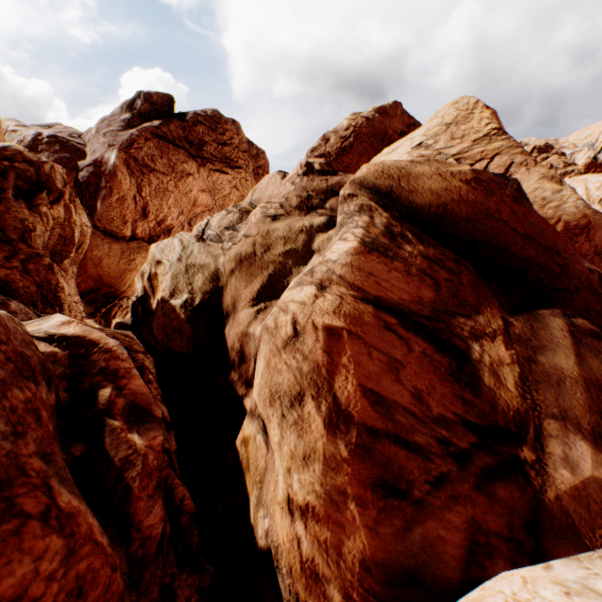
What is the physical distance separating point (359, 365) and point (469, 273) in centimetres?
392

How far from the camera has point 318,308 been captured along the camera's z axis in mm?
4828

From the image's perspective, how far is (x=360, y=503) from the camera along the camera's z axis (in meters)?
3.95

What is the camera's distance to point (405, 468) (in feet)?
13.9

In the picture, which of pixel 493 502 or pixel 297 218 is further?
pixel 297 218

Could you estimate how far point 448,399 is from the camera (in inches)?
198

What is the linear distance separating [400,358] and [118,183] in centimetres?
2640

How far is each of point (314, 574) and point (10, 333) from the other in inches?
177

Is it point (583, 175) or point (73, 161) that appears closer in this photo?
point (73, 161)

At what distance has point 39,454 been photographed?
2.59 metres

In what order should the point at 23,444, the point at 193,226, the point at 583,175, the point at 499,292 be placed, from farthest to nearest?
the point at 583,175
the point at 193,226
the point at 499,292
the point at 23,444

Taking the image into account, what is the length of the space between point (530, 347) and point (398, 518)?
13.3 feet

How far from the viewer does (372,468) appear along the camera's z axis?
13.6 feet

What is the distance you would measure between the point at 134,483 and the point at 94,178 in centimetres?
2754

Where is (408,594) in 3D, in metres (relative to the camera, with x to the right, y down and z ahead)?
(1.35, 3.68, 3.78)

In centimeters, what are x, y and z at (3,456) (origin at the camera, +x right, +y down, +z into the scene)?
(-218, 114, 220)

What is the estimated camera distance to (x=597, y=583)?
2477 mm

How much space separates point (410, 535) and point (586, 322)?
18.7ft

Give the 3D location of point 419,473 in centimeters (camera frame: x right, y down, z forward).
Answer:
(167, 244, 425)

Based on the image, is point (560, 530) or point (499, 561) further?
point (560, 530)

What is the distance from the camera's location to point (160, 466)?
171 inches

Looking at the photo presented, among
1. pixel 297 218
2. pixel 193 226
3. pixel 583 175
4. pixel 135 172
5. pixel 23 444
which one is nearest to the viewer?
pixel 23 444

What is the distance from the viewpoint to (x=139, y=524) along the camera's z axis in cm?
359
